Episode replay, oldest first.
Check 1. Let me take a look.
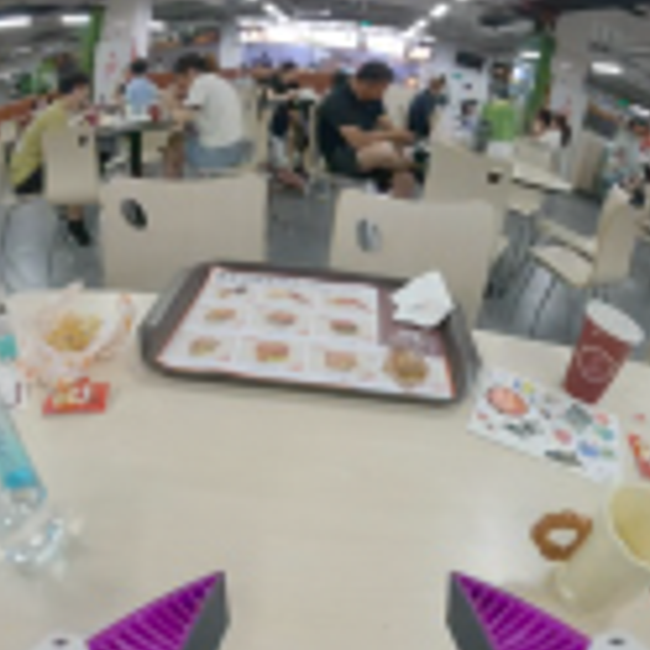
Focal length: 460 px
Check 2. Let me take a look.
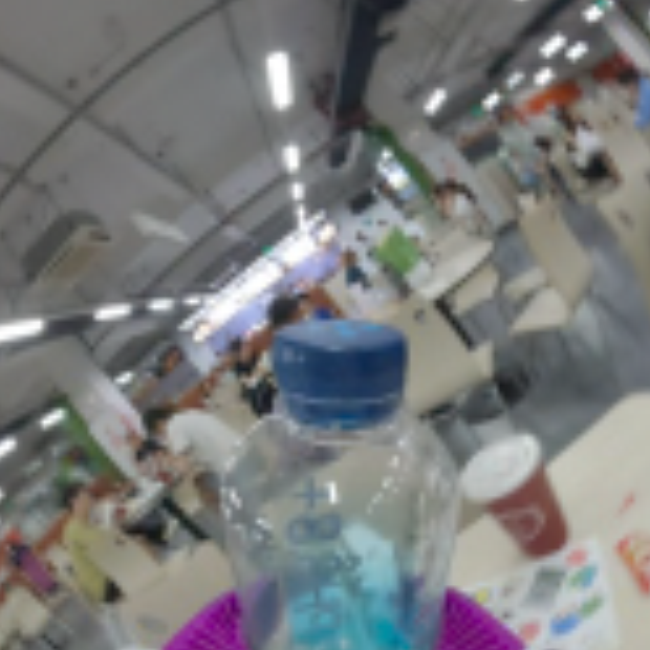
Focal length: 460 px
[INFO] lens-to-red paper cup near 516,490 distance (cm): 38.5
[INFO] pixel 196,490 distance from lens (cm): 303.9
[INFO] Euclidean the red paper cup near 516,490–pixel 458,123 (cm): 772.9
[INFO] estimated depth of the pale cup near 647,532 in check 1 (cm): 29.6
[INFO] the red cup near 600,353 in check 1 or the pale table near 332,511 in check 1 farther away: red cup
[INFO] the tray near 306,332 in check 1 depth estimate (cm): 60.7
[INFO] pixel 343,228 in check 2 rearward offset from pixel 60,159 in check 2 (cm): 448.5
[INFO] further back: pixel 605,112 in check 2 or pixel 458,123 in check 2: pixel 458,123 in check 2
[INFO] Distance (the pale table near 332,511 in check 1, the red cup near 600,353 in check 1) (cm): 39.6
